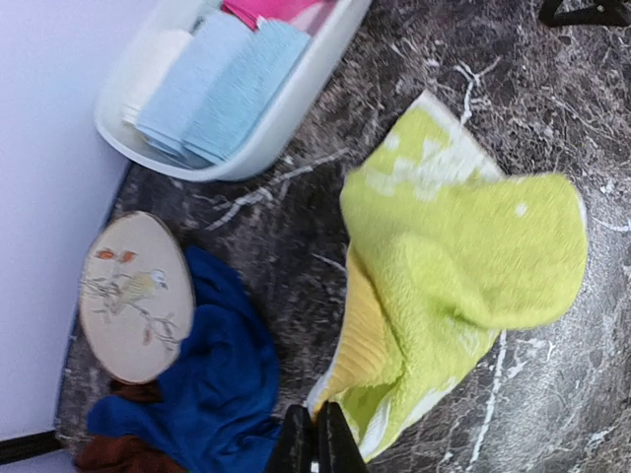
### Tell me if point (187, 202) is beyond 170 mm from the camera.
yep

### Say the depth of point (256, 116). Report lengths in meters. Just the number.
0.289

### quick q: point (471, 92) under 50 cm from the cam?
yep

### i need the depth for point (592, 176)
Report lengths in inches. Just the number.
9.2

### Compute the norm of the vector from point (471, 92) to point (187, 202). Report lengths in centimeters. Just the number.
32.7

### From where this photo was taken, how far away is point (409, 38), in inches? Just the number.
12.5

